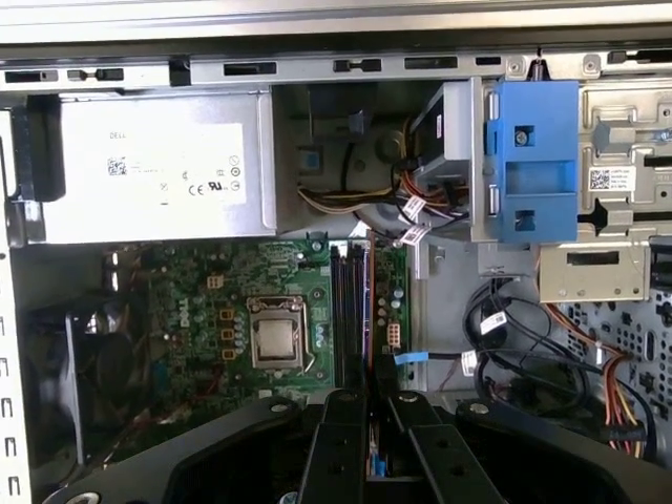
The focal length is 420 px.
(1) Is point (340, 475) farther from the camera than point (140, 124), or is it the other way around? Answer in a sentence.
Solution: Point (140, 124) is further.
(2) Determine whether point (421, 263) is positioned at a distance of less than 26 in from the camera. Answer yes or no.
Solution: yes
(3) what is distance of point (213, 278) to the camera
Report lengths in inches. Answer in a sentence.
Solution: It's roughly 14.3 in from the lens.
